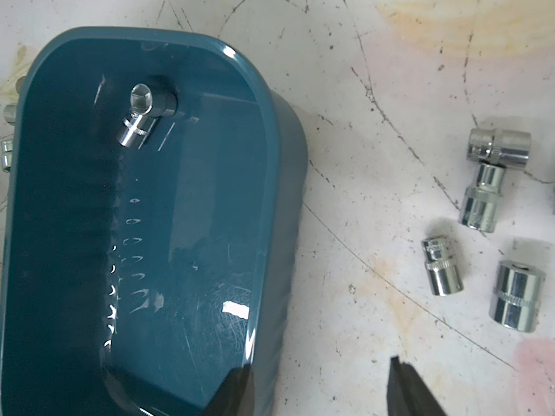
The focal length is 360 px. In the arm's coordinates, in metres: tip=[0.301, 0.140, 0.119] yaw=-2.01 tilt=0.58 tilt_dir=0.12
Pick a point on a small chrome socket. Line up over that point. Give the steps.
Small chrome socket: at (443, 270)
Spot straight below the gripper: (382, 285)
Gap right in the picture ≈ 0.033 m
Gap up in the picture ≈ 0.013 m
Picture right, in the arm's axes = (cos(yaw), sin(yaw)) = (cos(-2.01), sin(-2.01)) = (-0.425, -0.905)
Picture up, in the arm's axes = (-sin(yaw), cos(yaw)) = (0.905, -0.425)
Move = gap right × picture right + gap up × picture up = 0.033 × (-0.425, -0.905) + 0.013 × (0.905, -0.425) = (-0.002, -0.035) m
New position = tip + move = (0.301, 0.140) + (-0.002, -0.035) = (0.299, 0.105) m
Distance to move = √((-0.002)² + (-0.035)²) = 0.035 m
Lined up before the move (within 0.02 m)? 0.035 ≥ 0.02, so no
